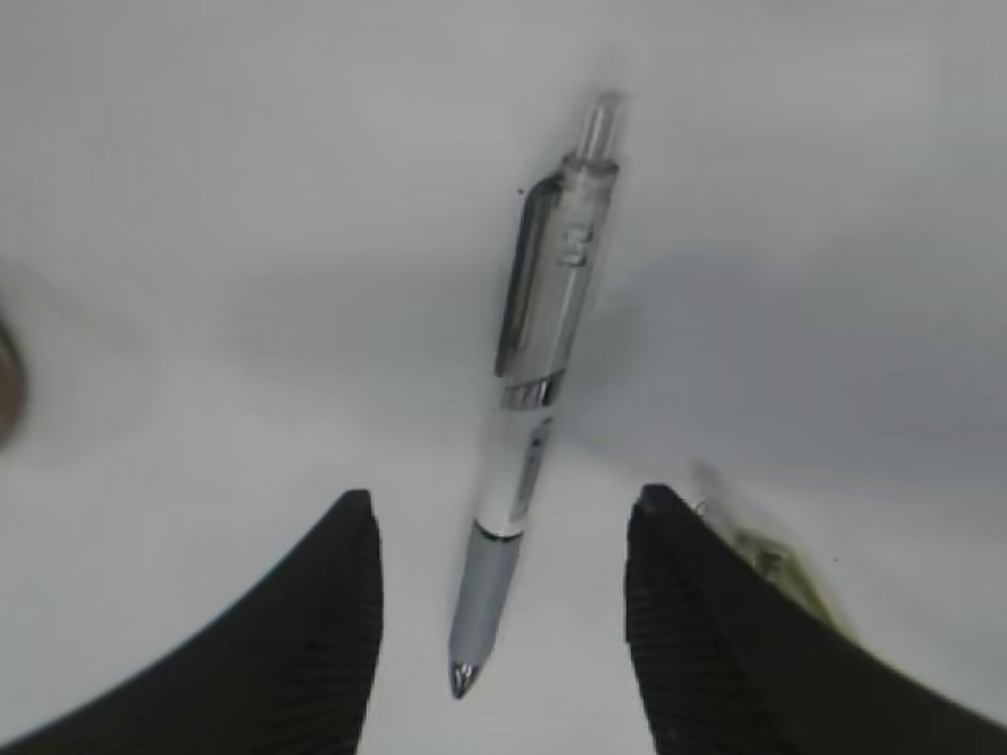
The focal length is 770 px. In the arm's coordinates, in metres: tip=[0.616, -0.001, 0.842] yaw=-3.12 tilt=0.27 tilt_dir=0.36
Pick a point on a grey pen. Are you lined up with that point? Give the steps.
Grey pen: at (529, 417)
Going straight down, the gripper lands at: (544, 383)
Offset right in the picture ≈ -0.002 m
Offset up in the picture ≈ -0.008 m
Picture right, in the arm's axes = (cos(yaw), sin(yaw)) = (cos(-3.12), sin(-3.12)) = (-1.000, -0.022)
Picture up, in the arm's axes = (-sin(yaw), cos(yaw)) = (0.022, -1.000)
Move = offset right · picture right + offset up · picture up = -0.002 · (-1.000, -0.022) + (-0.008) · (0.022, -1.000) = (0.002, 0.008) m
Target = tip + move = (0.616, -0.001) + (0.002, 0.008) = (0.618, 0.007) m
Distance to move = √(0.002² + 0.008²) = 0.008 m
Lined up (within 0.02 m)? 0.008 < 0.02, so yes
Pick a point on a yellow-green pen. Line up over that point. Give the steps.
Yellow-green pen: at (768, 557)
Going straight down, the gripper lands at: (544, 383)
Offset right in the picture ≈ 0.049 m
Offset up in the picture ≈ -0.039 m
Picture right, in the arm's axes = (cos(yaw), sin(yaw)) = (cos(-3.12), sin(-3.12)) = (-1.000, -0.022)
Picture up, in the arm's axes = (-sin(yaw), cos(yaw)) = (0.022, -1.000)
Move = offset right · picture right + offset up · picture up = 0.049 · (-1.000, -0.022) + (-0.039) · (0.022, -1.000) = (-0.050, 0.038) m
Target = tip + move = (0.616, -0.001) + (-0.050, 0.038) = (0.566, 0.037) m
Distance to move = √((-0.050)² + 0.038²) = 0.063 m
Already lined up (within 0.02 m)? 0.063 ≥ 0.02, so no
